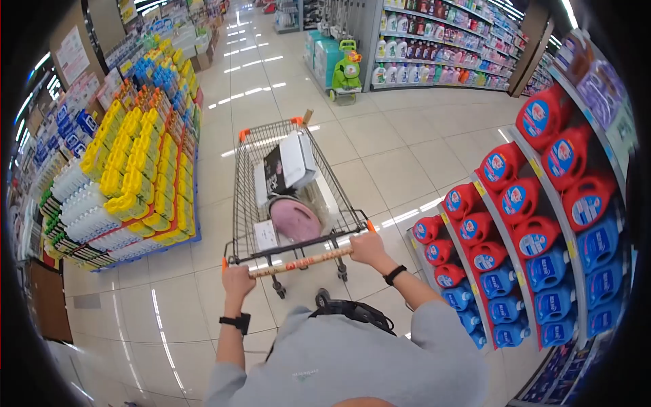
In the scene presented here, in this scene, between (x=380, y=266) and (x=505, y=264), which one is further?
(x=505, y=264)

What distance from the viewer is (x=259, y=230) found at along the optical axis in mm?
1043

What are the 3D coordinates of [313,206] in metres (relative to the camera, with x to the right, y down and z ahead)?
(-0.061, 0.046, 1.094)

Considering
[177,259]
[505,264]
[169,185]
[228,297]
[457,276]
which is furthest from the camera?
[177,259]

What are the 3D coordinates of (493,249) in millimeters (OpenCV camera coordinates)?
(959, 292, 876)

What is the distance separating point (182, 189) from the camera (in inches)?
56.64

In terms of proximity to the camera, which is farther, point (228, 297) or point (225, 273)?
point (225, 273)

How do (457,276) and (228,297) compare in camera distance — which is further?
(457,276)

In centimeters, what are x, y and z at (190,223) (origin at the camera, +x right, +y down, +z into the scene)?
(-110.6, 21.4, 144.6)

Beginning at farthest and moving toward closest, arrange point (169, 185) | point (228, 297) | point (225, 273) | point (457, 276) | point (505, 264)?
point (169, 185) → point (457, 276) → point (505, 264) → point (225, 273) → point (228, 297)

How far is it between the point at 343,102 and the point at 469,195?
1.876 m

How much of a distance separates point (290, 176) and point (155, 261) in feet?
6.004

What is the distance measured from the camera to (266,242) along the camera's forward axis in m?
1.037

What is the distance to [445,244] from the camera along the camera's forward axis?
1204 millimetres

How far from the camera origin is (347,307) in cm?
52.0

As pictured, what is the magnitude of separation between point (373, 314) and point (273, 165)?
919 mm

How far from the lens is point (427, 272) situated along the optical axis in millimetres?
1421

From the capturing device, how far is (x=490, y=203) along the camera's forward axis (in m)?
0.762

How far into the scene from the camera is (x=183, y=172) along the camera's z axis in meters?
1.511

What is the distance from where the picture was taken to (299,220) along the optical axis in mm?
1091

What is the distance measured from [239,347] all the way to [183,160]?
5.603 ft

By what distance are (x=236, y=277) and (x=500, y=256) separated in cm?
126.9

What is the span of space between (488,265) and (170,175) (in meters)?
2.249
